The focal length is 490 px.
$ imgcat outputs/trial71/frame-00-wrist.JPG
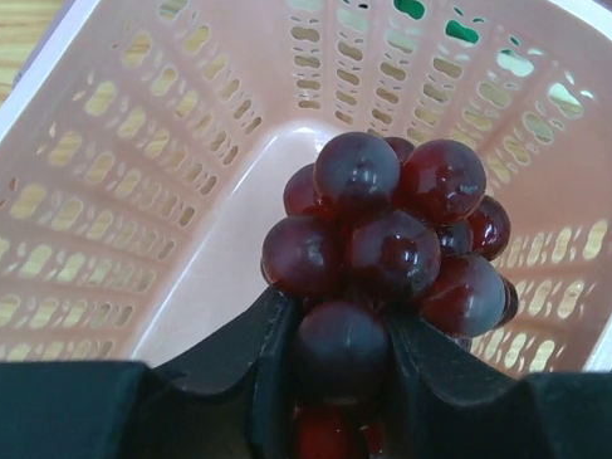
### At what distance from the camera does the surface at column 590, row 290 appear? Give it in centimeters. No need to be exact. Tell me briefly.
Around 15 cm.

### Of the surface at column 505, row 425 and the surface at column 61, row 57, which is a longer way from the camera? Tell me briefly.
The surface at column 61, row 57 is further.

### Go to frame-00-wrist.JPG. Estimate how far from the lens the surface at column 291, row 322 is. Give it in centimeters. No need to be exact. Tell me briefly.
I'd estimate 11 cm.

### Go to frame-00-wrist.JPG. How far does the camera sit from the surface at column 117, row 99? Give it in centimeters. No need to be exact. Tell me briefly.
It's roughly 19 cm from the lens.

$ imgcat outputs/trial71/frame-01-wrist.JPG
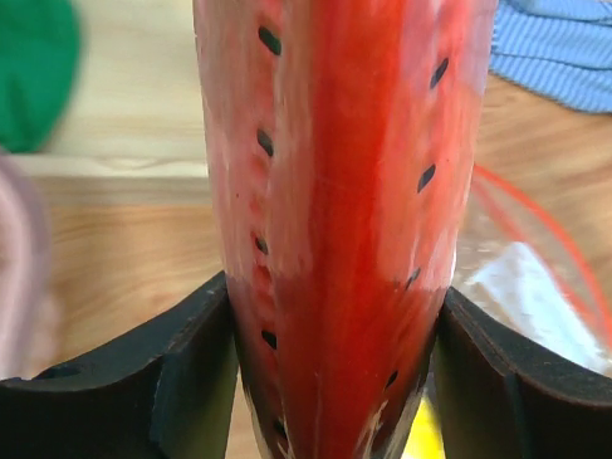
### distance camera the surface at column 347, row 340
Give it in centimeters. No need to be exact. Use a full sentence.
The camera is 9 cm from the surface at column 347, row 340.

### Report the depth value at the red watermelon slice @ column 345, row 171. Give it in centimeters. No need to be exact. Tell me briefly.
Roughly 7 cm.

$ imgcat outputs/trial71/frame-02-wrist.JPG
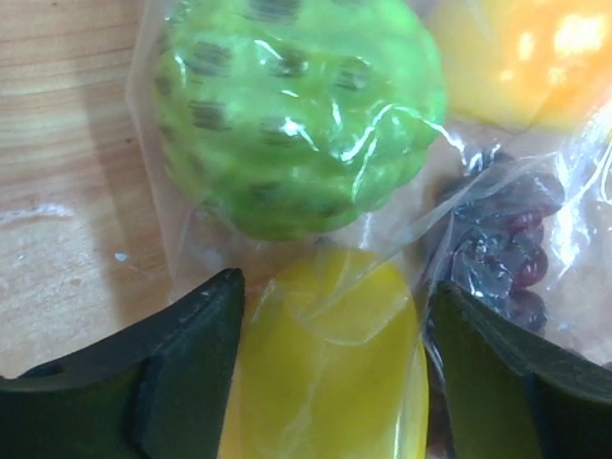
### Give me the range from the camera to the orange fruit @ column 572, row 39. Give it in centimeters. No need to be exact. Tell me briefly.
About 14 cm from the camera.

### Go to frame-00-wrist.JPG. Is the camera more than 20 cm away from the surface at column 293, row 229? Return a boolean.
False

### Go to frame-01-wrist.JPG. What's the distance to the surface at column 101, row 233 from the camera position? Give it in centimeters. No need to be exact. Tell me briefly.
Its depth is about 40 cm.

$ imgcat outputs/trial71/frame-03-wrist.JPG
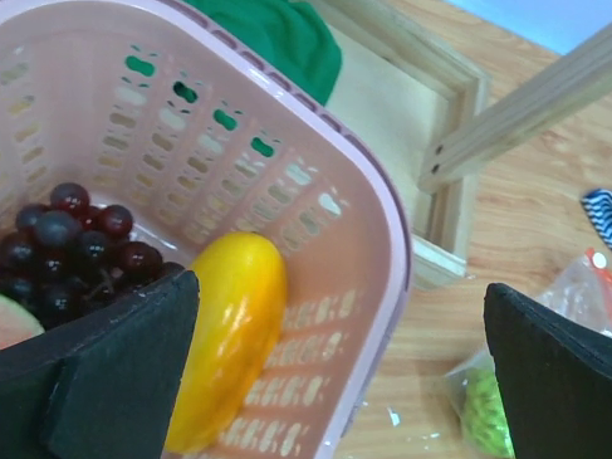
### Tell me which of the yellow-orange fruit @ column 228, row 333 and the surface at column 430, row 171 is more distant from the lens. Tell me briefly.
The surface at column 430, row 171.

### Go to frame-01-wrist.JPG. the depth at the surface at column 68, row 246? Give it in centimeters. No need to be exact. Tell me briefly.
About 39 cm from the camera.

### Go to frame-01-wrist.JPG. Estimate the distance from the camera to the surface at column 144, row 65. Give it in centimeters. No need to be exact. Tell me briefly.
Roughly 44 cm from the viewpoint.

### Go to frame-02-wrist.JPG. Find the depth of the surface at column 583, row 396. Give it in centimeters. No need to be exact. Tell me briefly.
Around 6 cm.

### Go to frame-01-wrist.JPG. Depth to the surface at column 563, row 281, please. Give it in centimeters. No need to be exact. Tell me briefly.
Somewhere near 37 cm.

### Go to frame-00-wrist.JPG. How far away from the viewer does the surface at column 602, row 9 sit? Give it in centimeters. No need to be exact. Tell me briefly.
Approximately 14 cm.

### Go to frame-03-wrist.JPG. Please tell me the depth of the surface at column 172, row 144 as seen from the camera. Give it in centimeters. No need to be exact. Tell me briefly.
Roughly 27 cm.

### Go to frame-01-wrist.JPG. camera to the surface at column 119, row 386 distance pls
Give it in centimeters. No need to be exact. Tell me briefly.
Roughly 7 cm from the viewpoint.

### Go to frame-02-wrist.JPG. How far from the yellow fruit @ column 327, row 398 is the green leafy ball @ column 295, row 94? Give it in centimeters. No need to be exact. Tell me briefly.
approx 8 cm

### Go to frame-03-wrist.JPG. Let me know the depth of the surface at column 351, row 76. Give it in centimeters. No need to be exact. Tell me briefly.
Roughly 48 cm.

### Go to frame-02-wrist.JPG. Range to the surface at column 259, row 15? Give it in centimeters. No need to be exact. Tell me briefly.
Around 12 cm.

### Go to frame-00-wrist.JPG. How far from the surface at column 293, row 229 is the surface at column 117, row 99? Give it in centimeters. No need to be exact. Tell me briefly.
~11 cm

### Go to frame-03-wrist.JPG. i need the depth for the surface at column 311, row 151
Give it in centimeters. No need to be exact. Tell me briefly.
About 23 cm from the camera.

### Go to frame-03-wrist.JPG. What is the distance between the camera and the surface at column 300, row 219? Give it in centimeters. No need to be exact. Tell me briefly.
Close to 27 cm.

